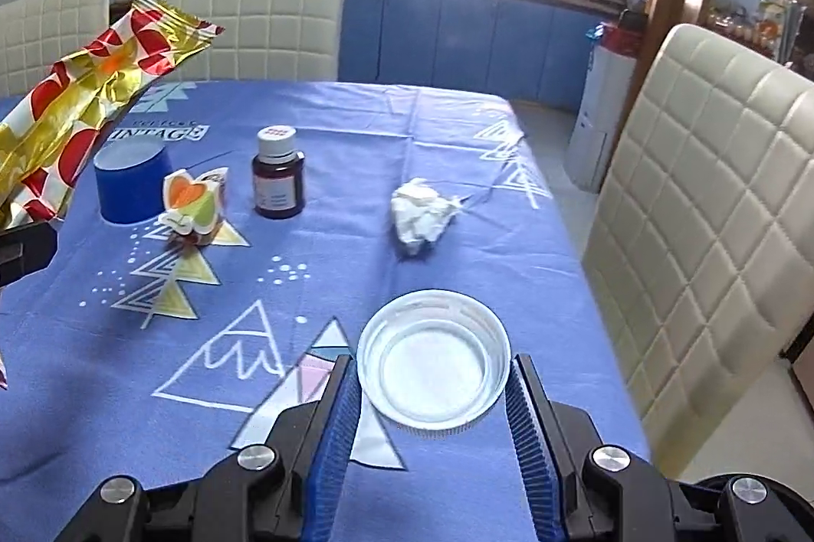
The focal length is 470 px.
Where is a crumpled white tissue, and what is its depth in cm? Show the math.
Pixel: (423, 220)
Edge pixels: (390, 200), (442, 235)
Size in pixels = √((442 − 390)² + (235 − 200)²) = 63 px
True size ≈ 4.7 cm
Depth = focal length × true size / size in pixels = 470 × 4.7 / 63 = 35.1 cm
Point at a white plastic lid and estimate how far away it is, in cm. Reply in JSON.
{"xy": [432, 369], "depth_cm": 12.5}
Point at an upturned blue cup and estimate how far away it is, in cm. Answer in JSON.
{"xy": [132, 181], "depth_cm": 33.6}
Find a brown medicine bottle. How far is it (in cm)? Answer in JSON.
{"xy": [279, 181], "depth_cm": 35.7}
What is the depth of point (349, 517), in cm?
19.3
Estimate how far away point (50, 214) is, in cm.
14.3
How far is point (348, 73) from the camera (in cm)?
308.4
